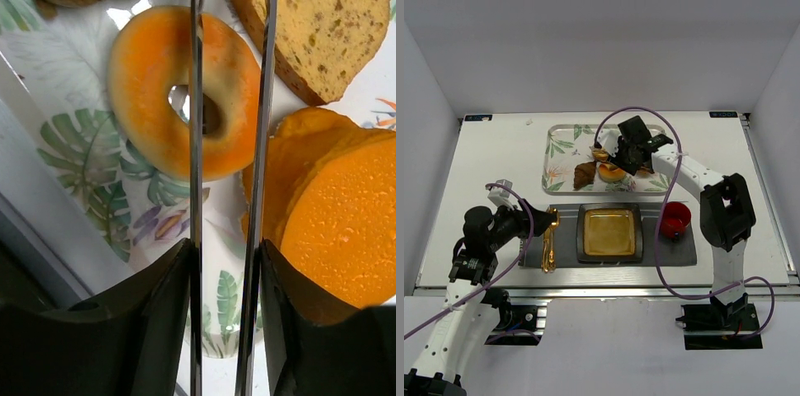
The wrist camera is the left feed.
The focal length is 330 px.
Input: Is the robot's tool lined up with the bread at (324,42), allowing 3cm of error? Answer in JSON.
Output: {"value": false}
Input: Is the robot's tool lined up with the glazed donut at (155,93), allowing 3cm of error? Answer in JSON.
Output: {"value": false}
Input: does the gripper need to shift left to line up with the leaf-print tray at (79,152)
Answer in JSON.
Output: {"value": true}
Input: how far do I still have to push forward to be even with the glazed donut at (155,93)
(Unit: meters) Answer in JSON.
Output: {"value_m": 0.066}
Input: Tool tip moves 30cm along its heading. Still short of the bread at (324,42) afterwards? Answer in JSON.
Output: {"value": false}
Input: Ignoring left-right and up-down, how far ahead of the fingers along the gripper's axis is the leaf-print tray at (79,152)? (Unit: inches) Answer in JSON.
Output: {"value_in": 2.6}
